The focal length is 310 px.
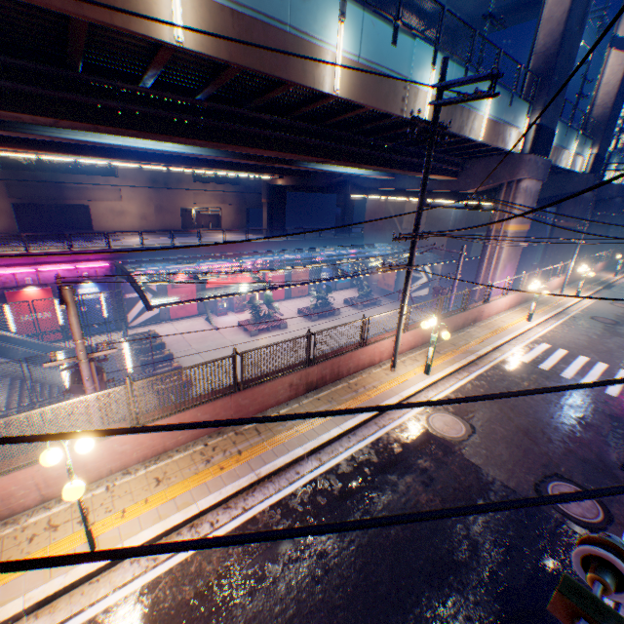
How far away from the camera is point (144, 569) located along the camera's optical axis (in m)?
5.60

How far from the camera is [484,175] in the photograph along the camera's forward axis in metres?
20.6

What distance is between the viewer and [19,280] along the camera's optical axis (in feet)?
73.6

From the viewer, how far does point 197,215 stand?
50.5m

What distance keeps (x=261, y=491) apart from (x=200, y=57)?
36.8 ft

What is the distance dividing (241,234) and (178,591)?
46775 millimetres

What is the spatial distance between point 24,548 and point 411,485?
25.8 feet

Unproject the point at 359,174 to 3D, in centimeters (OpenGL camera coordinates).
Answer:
(356, 1039, -2350)

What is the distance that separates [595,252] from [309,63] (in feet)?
148

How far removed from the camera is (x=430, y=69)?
12484 mm

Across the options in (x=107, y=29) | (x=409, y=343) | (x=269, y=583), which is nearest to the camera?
(x=269, y=583)

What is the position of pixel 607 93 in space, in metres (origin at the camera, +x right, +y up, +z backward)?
(24.23, 17.92, -25.55)

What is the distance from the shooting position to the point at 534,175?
19891 millimetres

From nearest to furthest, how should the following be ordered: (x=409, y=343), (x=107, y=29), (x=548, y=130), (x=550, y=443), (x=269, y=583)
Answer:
(x=269, y=583), (x=107, y=29), (x=550, y=443), (x=409, y=343), (x=548, y=130)

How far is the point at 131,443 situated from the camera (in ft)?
23.5

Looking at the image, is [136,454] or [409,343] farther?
[409,343]

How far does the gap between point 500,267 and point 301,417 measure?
944 inches

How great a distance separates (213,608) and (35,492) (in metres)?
4.25

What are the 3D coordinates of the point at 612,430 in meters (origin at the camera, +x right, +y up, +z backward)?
(9.57, -3.77, -9.93)

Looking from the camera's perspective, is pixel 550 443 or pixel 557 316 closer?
pixel 550 443

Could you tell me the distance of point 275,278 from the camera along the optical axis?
35938mm

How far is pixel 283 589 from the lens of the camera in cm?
546

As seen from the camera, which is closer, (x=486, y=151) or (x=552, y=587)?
(x=552, y=587)
